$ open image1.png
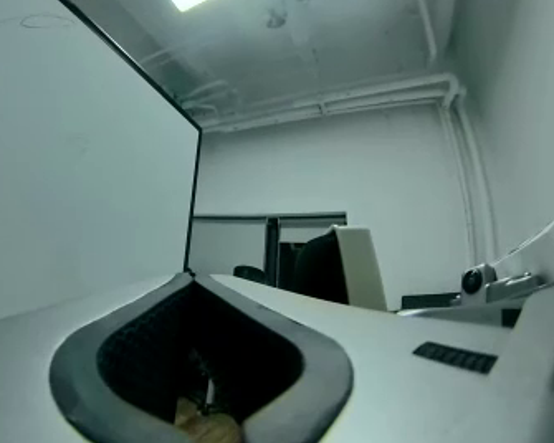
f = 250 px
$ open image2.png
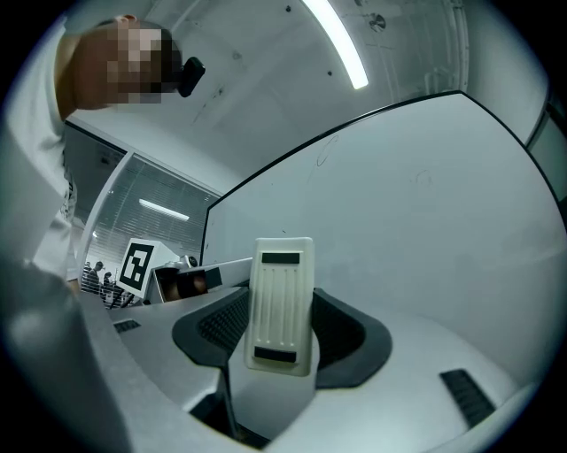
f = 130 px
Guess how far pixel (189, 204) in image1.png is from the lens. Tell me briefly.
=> Roughly 30.2 in.
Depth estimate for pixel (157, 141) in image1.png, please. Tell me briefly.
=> Pixel (157, 141) in image1.png sits about 22.8 in away.
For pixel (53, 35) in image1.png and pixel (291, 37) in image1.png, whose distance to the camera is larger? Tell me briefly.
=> Pixel (291, 37) in image1.png, I'd say.
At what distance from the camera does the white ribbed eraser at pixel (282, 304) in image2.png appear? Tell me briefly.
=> Estimated at 3.6 in.
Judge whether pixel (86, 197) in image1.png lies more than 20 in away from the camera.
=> no
